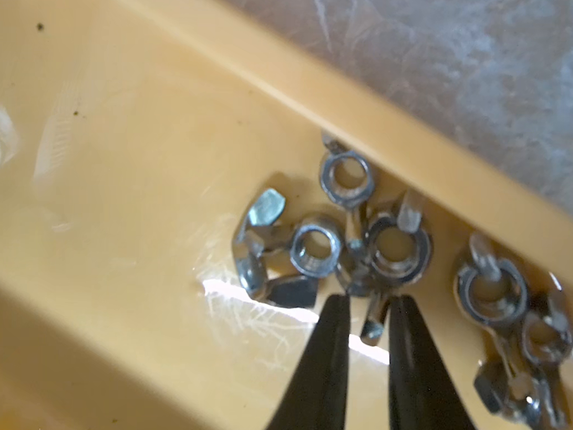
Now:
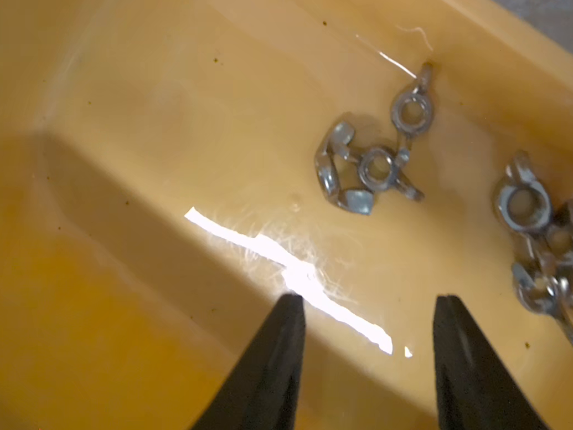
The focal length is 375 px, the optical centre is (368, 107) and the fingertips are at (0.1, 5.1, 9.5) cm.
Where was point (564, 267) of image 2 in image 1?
[546, 365]
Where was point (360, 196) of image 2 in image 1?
[294, 287]
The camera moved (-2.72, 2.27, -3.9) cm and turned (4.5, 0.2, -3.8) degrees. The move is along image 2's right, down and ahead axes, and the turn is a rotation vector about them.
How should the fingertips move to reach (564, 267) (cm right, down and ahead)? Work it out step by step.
In image 1: (546, 365)
Lens distortion: small
Without the rotation = (546, 365) rotated by (-4.5, -0.2, 3.8) degrees = (536, 423)
Parallax in y = 423 - 267 = 156 px
Pixels from centre = 423 - 107 = 316 px
Depth = (focal length · move down - pixels from centre · move ahead) / parallax = (375 · 2.27 - 316 · (-3.9)) / 156 = (851.25 - (-1232.4)) / 156 = 2083.65 / 156 = 13.4 cm
Right of the camera ≈ 7.1 cm
Down from the camera ≈ 5.3 cm
Offset = (right, down, depth) - fingertips = (7.1, 5.3, 13.4) - (0.1, 5.1, 9.5) = (7.0, 0.2, 3.9) cm
Between the fingers? no
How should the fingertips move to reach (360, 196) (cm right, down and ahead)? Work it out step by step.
In image 1: (294, 287)
Lens distortion: small
Without the rotation = (294, 287) rotated by (-4.5, -0.2, 3.8) degrees = (276, 319)
Parallax in y = 319 - 196 = 123 px
Pixels from centre = 319 - 107 = 212 px
Depth = (focal length · move down - pixels from centre · move ahead) / parallax = (375 · 2.27 - 212 · (-3.9)) / 123 = (851.25 - (-826.8)) / 123 = 1678.05 / 123 = 13.6 cm
Right of the camera ≈ -0.3 cm
Down from the camera ≈ 3.0 cm
Offset = (right, down, depth) - fingertips = (-0.3, 3.0, 13.6) - (0.1, 5.1, 9.5) = (-0.4, -2.1, 4.1) cm
Between the fingers? no
